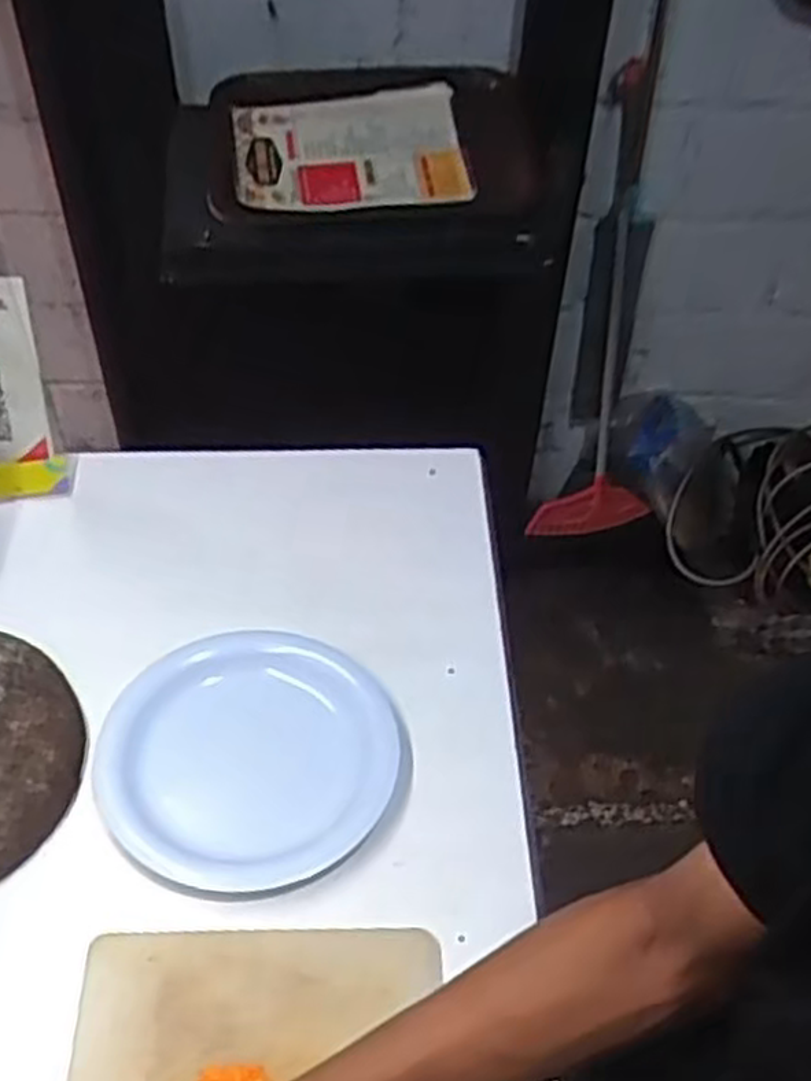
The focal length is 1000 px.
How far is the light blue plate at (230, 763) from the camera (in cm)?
75.3
